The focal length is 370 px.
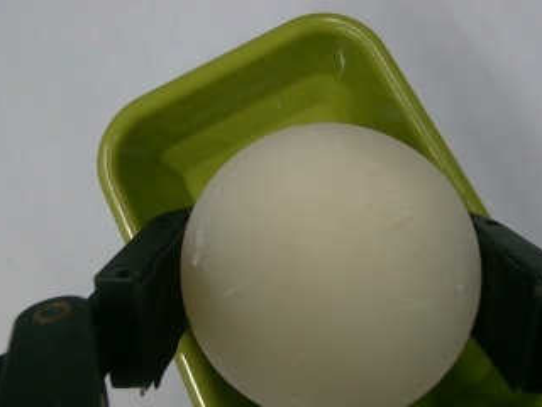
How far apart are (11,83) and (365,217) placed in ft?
0.55

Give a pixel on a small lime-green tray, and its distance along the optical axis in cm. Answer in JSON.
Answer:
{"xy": [205, 144], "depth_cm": 12.9}

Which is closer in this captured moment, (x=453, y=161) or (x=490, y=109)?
(x=453, y=161)

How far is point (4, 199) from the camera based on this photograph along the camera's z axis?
152 mm

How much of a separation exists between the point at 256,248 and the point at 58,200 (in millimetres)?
115

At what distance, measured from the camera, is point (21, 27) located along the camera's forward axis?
6.50 inches

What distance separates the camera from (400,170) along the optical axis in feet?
0.23

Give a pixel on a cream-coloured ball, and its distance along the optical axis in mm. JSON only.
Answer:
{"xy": [331, 262], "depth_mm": 66}

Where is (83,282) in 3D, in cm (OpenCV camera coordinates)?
(-7.1, 3.0, 14.2)

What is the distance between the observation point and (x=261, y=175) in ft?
0.23

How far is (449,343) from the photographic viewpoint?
70 mm

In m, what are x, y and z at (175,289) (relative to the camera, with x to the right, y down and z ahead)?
(-0.020, 0.018, 0.077)

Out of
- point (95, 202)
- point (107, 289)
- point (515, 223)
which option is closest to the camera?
point (107, 289)

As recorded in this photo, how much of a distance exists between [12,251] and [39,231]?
1.3cm

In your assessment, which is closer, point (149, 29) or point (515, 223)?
point (515, 223)

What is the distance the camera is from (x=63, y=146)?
153 millimetres

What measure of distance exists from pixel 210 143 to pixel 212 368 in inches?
2.83

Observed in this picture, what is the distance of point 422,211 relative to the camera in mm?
69

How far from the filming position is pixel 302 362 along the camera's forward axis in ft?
0.22
